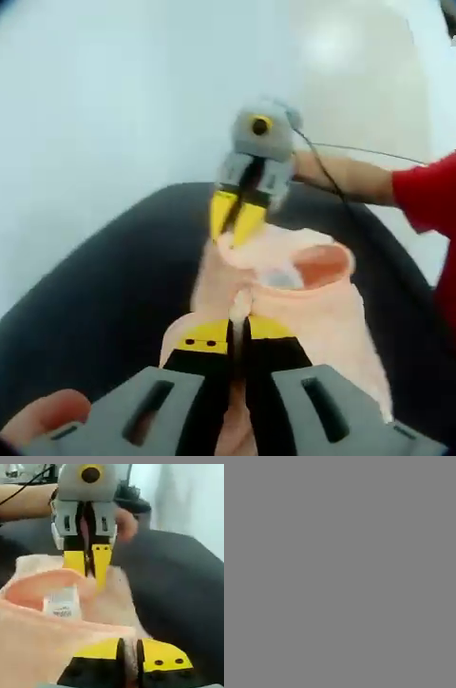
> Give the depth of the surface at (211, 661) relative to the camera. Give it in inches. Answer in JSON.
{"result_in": 8.4}
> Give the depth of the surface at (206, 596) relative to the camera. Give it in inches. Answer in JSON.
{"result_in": 13.8}
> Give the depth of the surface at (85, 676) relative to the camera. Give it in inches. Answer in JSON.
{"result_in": 2.9}
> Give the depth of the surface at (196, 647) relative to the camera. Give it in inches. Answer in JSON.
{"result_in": 9.3}
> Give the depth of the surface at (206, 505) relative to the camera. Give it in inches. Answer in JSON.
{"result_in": 25.3}
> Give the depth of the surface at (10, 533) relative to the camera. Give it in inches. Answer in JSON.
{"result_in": 18.7}
